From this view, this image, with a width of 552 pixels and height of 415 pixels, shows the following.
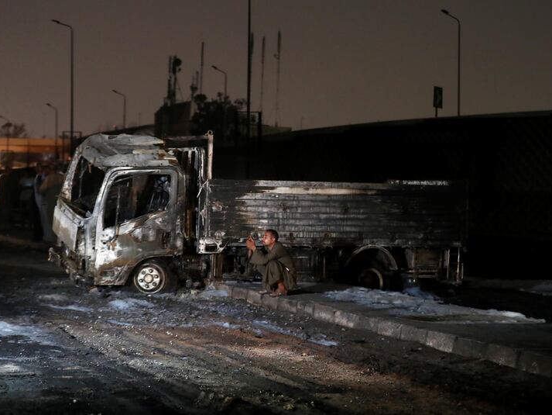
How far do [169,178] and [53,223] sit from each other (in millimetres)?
2534

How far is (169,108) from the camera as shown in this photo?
237 feet

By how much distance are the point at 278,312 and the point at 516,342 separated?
4.14m

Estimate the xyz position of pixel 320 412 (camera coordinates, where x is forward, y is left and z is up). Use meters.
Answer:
(6.36, -0.35, -1.57)

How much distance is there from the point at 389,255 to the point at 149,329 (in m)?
5.49

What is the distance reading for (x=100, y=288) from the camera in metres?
13.6

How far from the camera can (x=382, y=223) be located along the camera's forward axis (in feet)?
46.5

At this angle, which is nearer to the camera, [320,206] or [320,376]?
[320,376]

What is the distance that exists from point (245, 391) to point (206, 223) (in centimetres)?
660

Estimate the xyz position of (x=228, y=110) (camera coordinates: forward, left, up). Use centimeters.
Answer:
(6876, 392, 804)

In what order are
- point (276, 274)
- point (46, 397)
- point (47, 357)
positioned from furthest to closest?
point (276, 274) > point (47, 357) > point (46, 397)

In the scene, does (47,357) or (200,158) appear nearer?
(47,357)

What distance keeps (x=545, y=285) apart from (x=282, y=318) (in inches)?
254

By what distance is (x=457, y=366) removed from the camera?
841 cm

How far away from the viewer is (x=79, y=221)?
13168 millimetres

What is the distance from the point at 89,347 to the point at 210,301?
4.08m

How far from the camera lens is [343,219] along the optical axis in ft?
45.9

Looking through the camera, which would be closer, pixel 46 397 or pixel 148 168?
pixel 46 397

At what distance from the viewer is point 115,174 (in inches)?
513

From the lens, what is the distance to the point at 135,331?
9.97 metres

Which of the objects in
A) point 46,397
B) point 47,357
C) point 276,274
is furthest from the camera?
point 276,274

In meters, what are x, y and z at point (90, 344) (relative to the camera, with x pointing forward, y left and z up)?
(9.10, 2.04, -1.50)

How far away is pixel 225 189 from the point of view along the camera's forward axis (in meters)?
13.5
